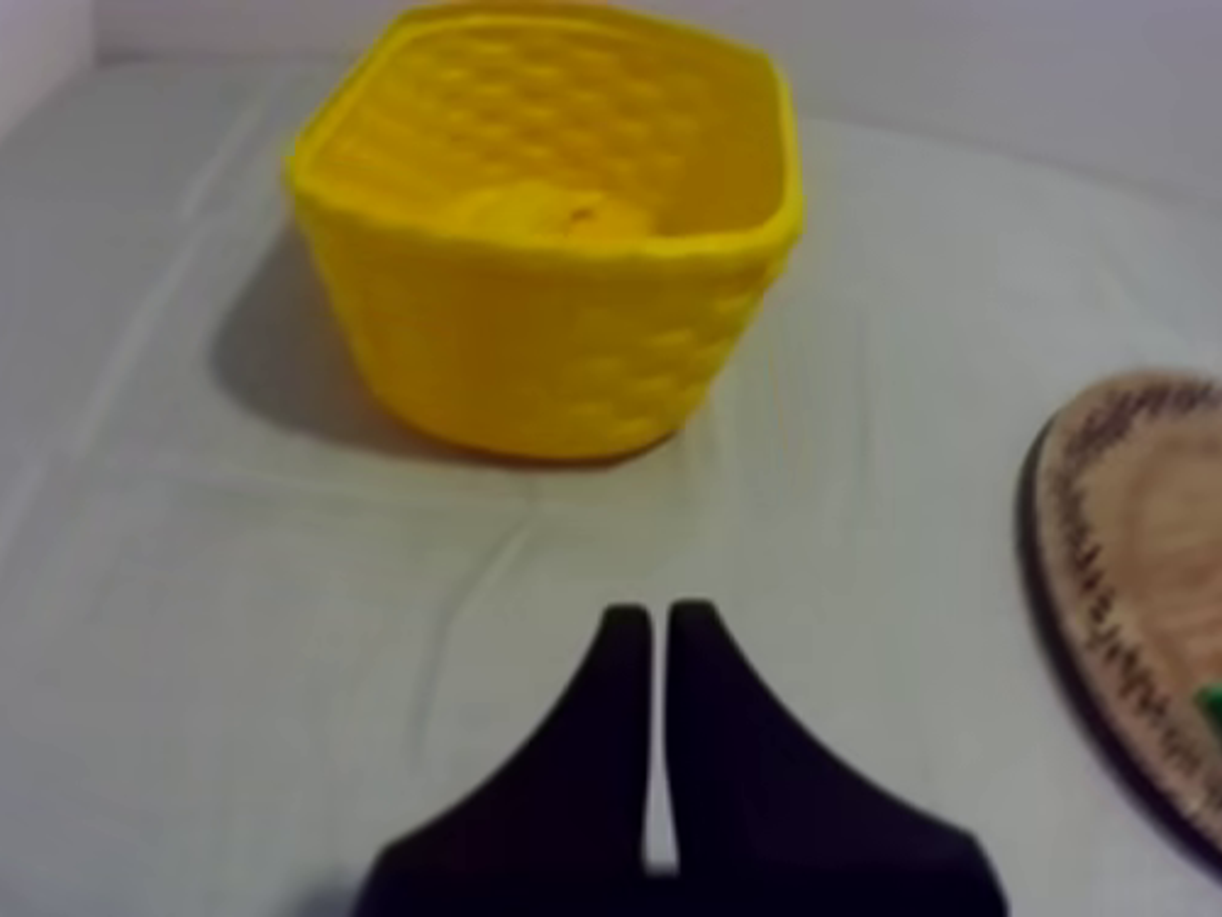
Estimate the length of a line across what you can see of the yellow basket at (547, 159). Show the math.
True span ≈ 17.7 cm
Opposite edges: (306, 230), (798, 230)
Apparent span = 798 - 306 = 492 px
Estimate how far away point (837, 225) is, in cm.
56.5
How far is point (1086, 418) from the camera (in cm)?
44.3
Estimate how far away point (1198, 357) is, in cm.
53.4
